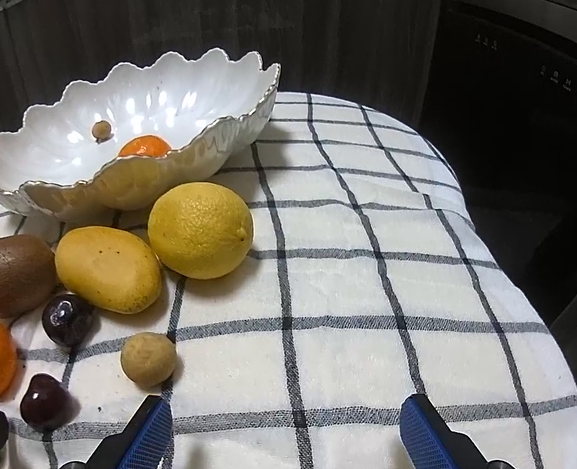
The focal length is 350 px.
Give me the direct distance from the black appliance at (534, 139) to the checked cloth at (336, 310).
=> 47.7 cm
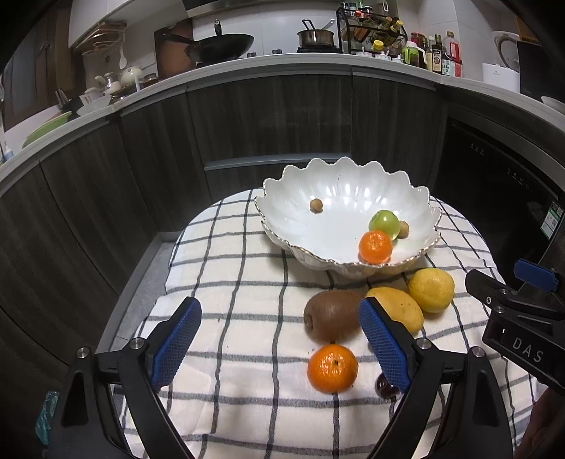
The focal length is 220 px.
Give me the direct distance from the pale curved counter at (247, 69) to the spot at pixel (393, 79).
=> 52.0 cm
